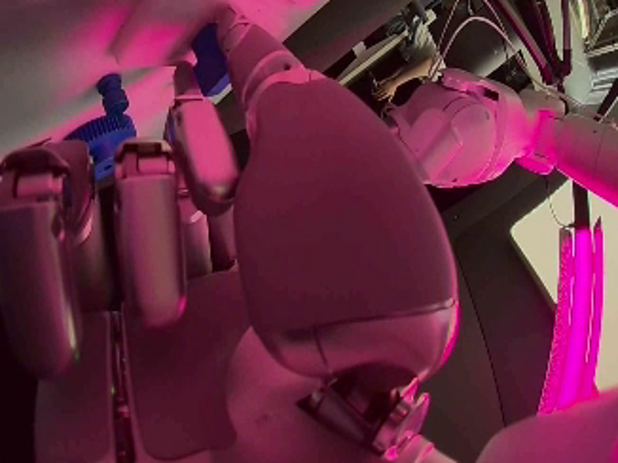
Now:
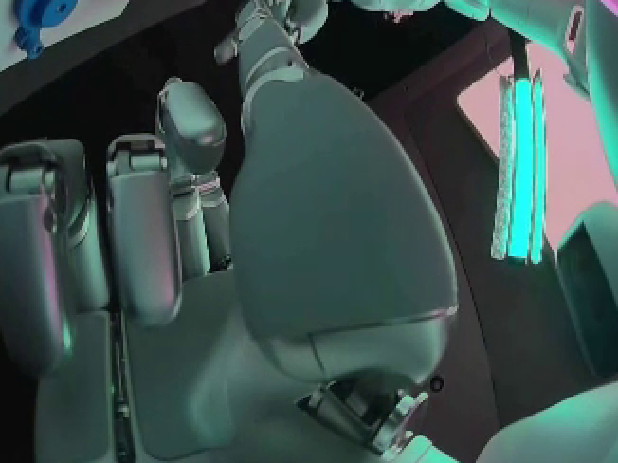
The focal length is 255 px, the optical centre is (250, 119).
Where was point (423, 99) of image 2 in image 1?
[474, 229]
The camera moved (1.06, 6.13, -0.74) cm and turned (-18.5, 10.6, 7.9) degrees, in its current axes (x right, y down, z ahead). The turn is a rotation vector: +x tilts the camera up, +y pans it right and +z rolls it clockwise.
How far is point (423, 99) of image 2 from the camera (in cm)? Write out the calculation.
In image 1: (474, 229)
Lens distortion: too large to triangulate
Depth by eye ≈ 230.8 cm
